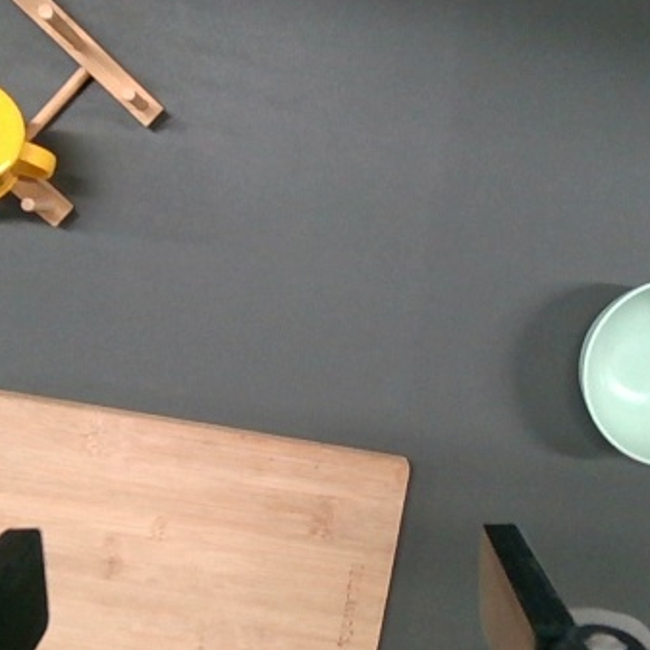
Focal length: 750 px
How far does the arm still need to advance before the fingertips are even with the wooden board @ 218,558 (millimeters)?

approximately 396 millimeters

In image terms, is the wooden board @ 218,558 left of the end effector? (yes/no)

yes

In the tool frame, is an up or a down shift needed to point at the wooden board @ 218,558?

down

